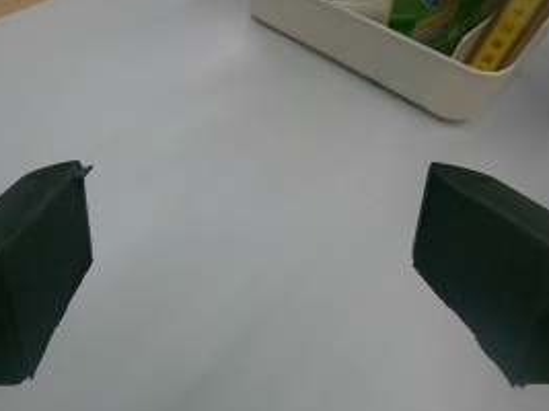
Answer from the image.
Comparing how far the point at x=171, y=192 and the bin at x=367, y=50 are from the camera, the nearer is the point at x=171, y=192.
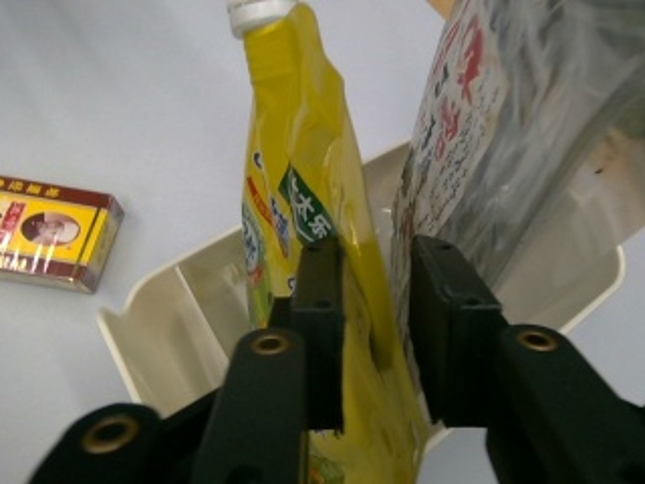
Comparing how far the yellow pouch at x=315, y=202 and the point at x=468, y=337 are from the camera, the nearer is the point at x=468, y=337.
